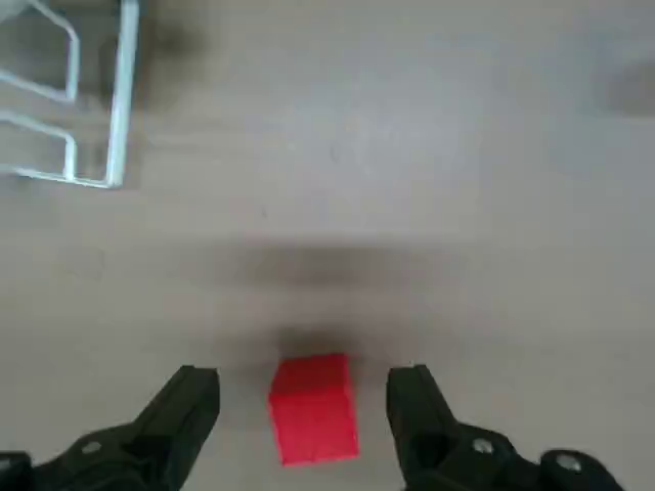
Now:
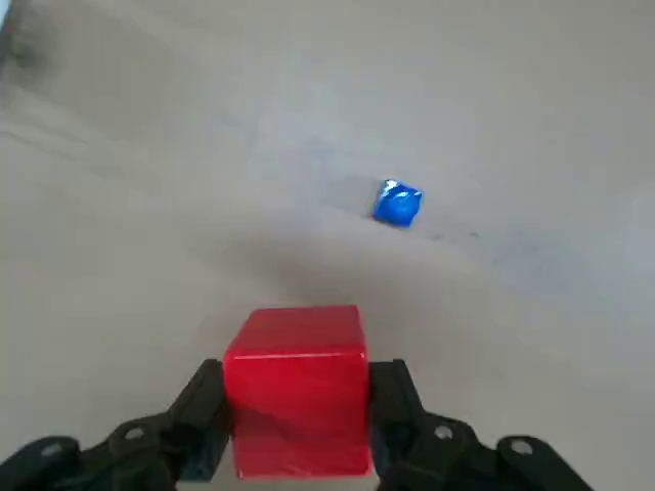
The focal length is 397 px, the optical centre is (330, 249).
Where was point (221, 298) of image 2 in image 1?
[504, 277]
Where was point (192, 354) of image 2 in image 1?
[481, 360]
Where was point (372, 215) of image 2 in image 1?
out of view
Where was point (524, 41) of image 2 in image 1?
out of view
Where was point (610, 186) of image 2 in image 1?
out of view
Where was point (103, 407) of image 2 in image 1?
[381, 458]
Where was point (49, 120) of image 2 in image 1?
[229, 112]
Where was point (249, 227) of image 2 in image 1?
[521, 174]
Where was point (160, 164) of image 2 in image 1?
[386, 125]
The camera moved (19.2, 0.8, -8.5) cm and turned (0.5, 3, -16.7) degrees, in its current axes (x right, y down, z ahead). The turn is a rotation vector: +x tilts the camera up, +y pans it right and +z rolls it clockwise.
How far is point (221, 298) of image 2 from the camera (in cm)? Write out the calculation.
Match in image 1: (504, 277)
Lens distortion: small
Corrected for the turn = (504, 277) rotated by (-0.5, -3, 16.7) degrees = (465, 325)
Shift in x = 465 − 221 = 244 px
Pixels from centre = 465 − 330 = 135 px
Depth = (focal length × move right − pixels from centre × move ahead) ÷ shift = (397 × 19.2 − 135 × (-8.5)) ÷ 244 = (7622.4 − (-1147.5)) ÷ 244 = 8769.9 ÷ 244 = 35.9 cm
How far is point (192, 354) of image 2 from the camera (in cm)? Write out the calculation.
Match in image 1: (481, 360)
Lens distortion: small
Corrected for the turn = (481, 360) rotated by (-0.5, -3, 16.7) degrees = (420, 397)
Shift in x = 420 − 192 = 228 px
Pixels from centre = 420 − 330 = 90 px
Depth = (focal length × move right − pixels from centre × move ahead) ÷ shift = (397 × 19.2 − 90 × (-8.5)) ÷ 228 = (7622.4 − (-765)) ÷ 228 = 8387.4 ÷ 228 = 36.8 cm
